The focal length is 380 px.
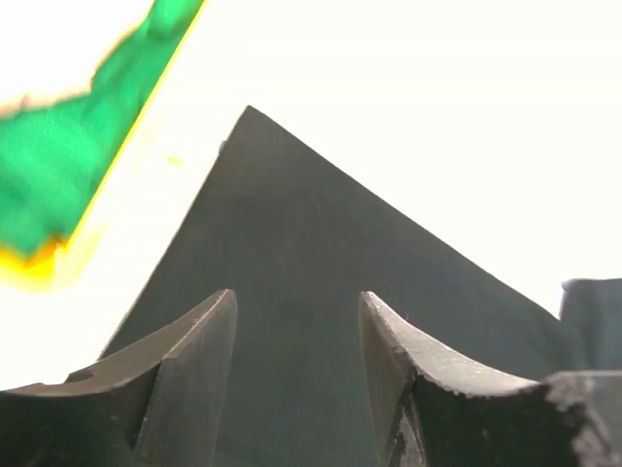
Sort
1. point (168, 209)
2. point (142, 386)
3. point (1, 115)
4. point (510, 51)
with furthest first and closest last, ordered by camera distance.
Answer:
point (510, 51), point (168, 209), point (1, 115), point (142, 386)

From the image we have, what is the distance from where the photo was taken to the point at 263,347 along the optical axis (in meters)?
0.29

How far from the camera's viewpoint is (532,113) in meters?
0.40

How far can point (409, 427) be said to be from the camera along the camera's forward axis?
0.253 ft

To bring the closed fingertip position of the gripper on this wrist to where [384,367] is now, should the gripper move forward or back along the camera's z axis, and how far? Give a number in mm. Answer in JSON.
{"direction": "back", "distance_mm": 46}

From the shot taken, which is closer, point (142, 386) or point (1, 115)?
point (142, 386)

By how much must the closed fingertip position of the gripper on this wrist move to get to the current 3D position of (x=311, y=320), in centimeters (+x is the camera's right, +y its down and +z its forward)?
(0.3, 4.3, 15.9)

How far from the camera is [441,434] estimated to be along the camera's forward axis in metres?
0.06

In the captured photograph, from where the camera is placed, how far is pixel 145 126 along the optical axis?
236mm

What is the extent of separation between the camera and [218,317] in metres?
0.12

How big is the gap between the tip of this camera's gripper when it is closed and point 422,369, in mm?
78

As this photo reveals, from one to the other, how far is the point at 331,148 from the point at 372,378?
0.23 m

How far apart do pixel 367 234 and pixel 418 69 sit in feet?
0.53

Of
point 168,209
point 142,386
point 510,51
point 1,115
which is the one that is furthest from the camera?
point 510,51

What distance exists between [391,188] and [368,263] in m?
0.07

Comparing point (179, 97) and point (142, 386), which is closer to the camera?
point (142, 386)

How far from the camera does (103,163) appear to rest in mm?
217

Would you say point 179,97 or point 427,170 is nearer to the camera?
point 179,97

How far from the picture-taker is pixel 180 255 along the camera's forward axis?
274 mm

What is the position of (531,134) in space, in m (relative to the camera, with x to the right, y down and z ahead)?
(0.225, -0.107, 0.395)

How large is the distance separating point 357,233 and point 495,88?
0.705 feet

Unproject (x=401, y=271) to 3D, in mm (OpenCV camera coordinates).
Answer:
(75, 31, 337)

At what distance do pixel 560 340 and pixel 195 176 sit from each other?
1.323 ft

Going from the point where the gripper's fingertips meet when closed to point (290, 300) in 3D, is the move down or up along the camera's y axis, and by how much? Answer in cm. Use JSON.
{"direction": "down", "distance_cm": 2.6}

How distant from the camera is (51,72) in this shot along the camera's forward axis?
202mm

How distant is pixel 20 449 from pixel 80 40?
0.23 meters

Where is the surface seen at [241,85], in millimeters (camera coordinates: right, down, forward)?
(-59, -117, 292)
